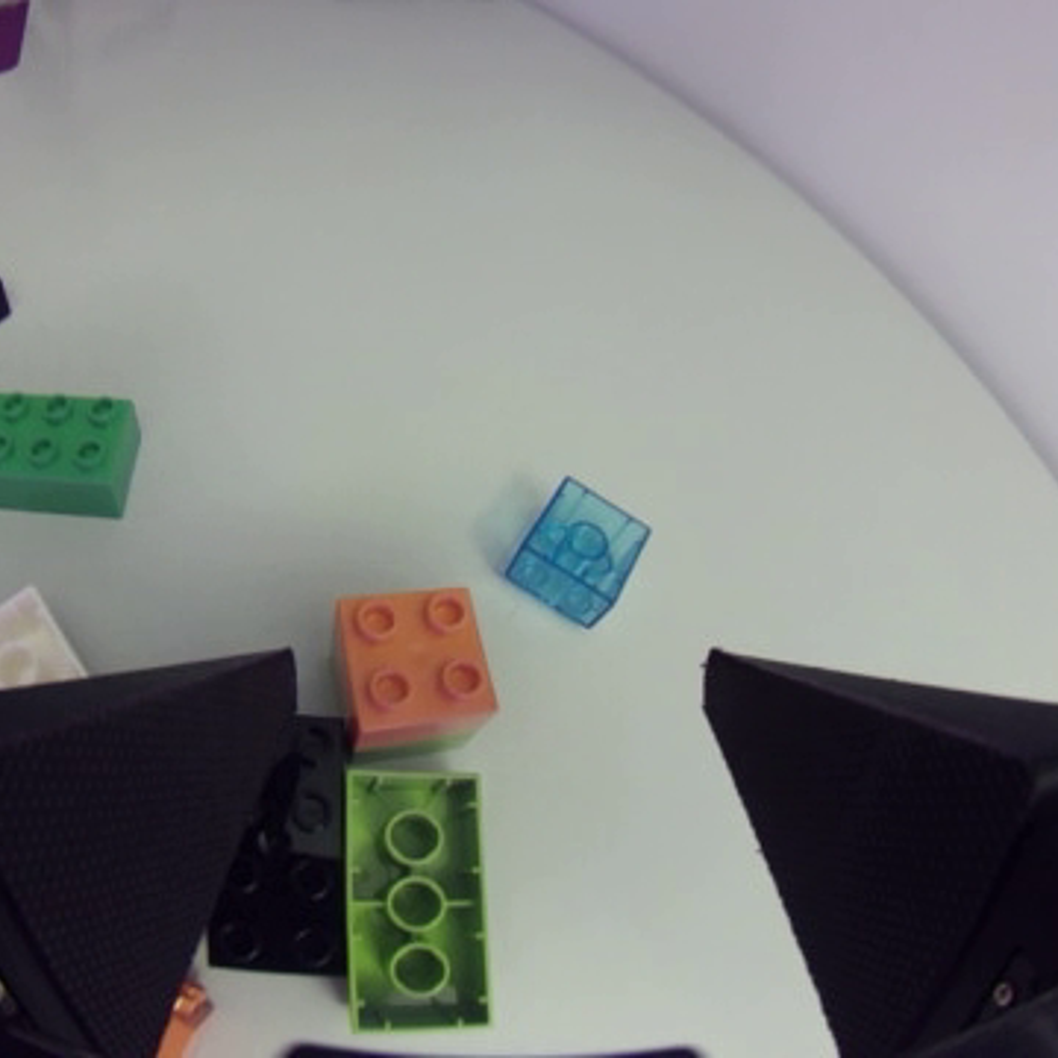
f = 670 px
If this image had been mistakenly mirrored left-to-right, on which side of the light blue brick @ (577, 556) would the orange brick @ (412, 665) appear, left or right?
Right
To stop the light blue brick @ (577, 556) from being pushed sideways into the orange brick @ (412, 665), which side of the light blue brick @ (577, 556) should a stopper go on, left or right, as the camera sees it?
Left
